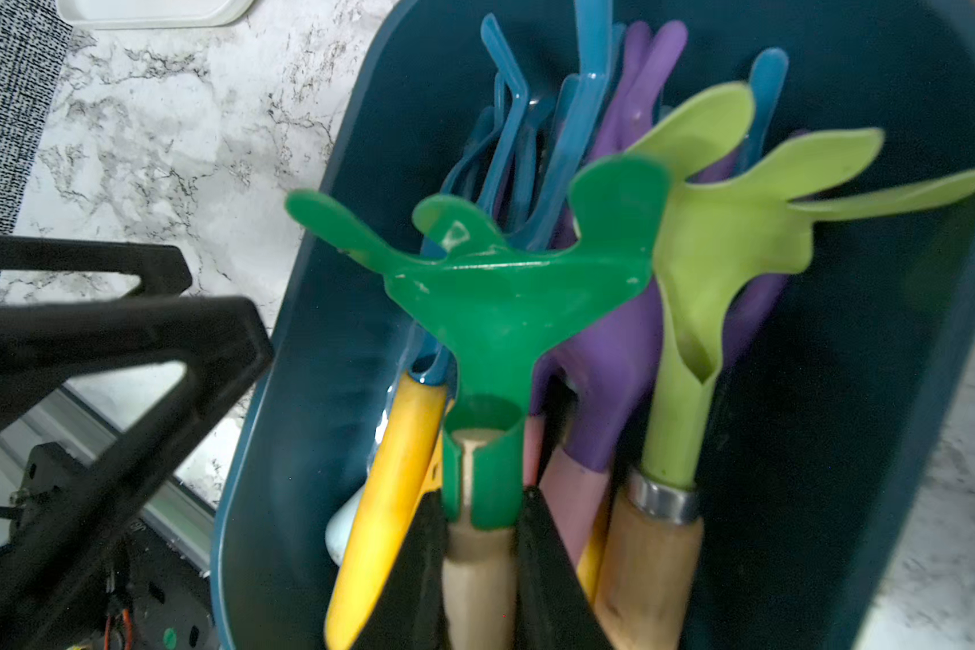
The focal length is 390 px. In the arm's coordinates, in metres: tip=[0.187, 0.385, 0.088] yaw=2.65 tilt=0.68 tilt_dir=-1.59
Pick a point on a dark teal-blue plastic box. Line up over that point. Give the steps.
Dark teal-blue plastic box: at (872, 47)
Spot straight below the gripper: (480, 516)
Error right in the image ≈ 0.095 m
Error up in the image ≈ 0.107 m
Image right, in the arm's axes = (cos(yaw), sin(yaw)) = (cos(2.65), sin(2.65)) = (-0.882, 0.472)
Image up, in the arm's axes = (-sin(yaw), cos(yaw)) = (-0.472, -0.882)
Move = error right · image right + error up · image up = 0.095 · (-0.882, 0.472) + 0.107 · (-0.472, -0.882) = (-0.134, -0.050) m
Target = tip + move = (0.187, 0.385) + (-0.134, -0.050) = (0.053, 0.335) m
Distance to move = √((-0.134)² + (-0.050)²) = 0.143 m
Lined up already (within 0.02 m)? 0.143 ≥ 0.02, so no
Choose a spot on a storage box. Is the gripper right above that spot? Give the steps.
Storage box: at (311, 319)
Spot straight below the gripper: (480, 516)
Error right in the image ≈ -0.069 m
Error up in the image ≈ 0.048 m
Image right, in the arm's axes = (cos(yaw), sin(yaw)) = (cos(2.65), sin(2.65)) = (-0.882, 0.472)
Image up, in the arm's axes = (-sin(yaw), cos(yaw)) = (-0.472, -0.882)
Move = error right · image right + error up · image up = -0.069 · (-0.882, 0.472) + 0.048 · (-0.472, -0.882) = (0.038, -0.075) m
Target = tip + move = (0.187, 0.385) + (0.038, -0.075) = (0.225, 0.310) m
Distance to move = √(0.038² + (-0.075)²) = 0.084 m
Lined up (within 0.02 m)? 0.084 ≥ 0.02, so no
